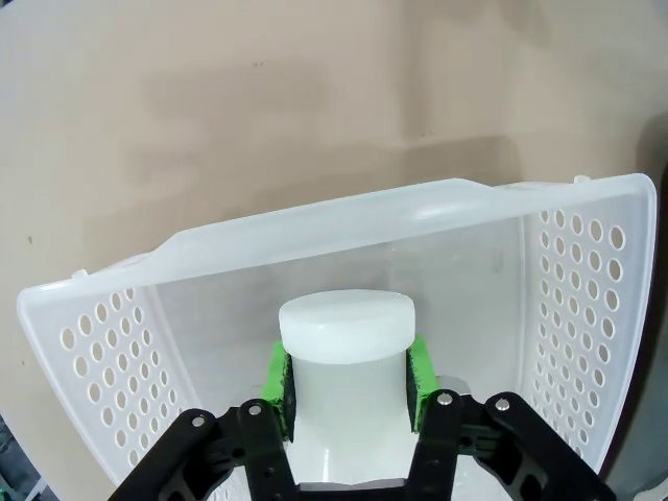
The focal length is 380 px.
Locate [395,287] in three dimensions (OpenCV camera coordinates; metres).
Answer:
(0.028, 0.014, 0.169)

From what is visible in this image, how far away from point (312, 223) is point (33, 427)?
28.5cm

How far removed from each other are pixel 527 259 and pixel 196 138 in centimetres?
16.1

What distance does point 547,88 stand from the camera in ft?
0.474

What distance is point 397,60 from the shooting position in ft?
0.462

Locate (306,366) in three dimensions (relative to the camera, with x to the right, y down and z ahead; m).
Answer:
(-0.010, 0.040, 0.133)

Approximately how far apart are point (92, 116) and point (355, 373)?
0.524ft

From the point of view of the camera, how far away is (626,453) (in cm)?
21.9

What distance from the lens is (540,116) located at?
149mm

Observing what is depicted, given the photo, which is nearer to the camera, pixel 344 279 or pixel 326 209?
pixel 326 209

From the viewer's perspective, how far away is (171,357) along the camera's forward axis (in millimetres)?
175

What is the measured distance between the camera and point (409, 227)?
86 millimetres

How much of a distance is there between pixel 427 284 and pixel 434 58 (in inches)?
3.94

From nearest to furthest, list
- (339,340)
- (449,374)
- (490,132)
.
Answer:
1. (339,340)
2. (490,132)
3. (449,374)

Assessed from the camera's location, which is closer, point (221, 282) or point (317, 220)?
point (317, 220)

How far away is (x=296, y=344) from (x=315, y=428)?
36 millimetres

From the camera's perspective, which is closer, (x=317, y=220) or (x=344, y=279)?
(x=317, y=220)

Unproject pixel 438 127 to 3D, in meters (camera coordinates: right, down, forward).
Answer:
(0.044, -0.054, 0.150)

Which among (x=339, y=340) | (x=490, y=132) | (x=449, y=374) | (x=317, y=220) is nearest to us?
(x=317, y=220)

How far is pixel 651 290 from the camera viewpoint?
173mm

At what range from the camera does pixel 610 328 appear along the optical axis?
0.112 m

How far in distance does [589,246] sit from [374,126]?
0.098 meters

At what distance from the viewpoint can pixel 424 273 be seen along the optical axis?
0.168m
